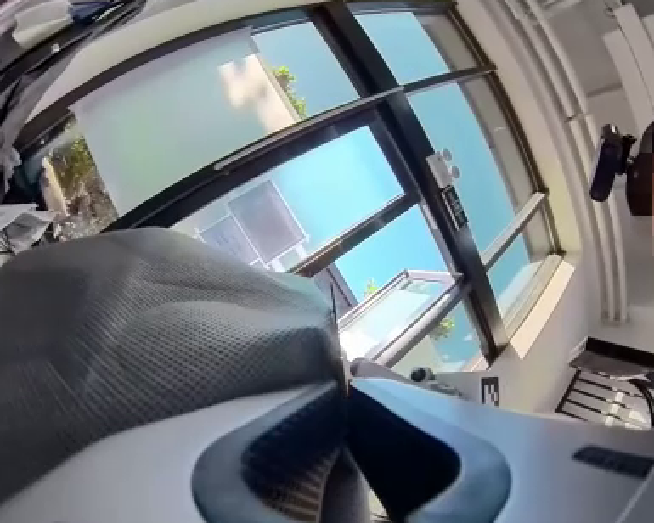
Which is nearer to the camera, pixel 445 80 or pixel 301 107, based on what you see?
pixel 301 107

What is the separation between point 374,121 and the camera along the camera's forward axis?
1.632 meters

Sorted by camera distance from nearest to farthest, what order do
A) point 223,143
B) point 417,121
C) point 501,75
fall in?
point 223,143 → point 417,121 → point 501,75

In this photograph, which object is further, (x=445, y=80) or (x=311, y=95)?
(x=445, y=80)

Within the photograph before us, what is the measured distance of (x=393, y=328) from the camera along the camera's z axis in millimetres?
1774

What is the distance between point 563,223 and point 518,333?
1396mm

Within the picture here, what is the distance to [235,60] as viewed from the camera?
135.9 centimetres

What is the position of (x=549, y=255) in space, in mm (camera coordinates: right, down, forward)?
(2560, -68, 2370)

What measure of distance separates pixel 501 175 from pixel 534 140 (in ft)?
2.035

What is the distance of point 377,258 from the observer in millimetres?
1787

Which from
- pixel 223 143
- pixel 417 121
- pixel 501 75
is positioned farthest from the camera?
pixel 501 75

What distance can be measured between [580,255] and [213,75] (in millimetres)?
3810

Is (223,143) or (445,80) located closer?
(223,143)

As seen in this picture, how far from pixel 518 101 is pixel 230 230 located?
2973mm

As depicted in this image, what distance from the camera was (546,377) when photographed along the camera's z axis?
1.966 meters

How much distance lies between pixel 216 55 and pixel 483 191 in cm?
234.5

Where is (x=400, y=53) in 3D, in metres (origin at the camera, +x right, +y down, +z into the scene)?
(0.608, -1.800, 1.796)

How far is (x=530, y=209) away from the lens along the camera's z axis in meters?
2.141

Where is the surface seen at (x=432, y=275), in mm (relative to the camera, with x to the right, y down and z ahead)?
(832, 115, 1927)

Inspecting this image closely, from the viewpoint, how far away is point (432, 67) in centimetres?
190.2

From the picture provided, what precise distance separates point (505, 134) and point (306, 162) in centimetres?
218.8

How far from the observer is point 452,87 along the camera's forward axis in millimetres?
1949

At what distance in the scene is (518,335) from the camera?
2.017 meters
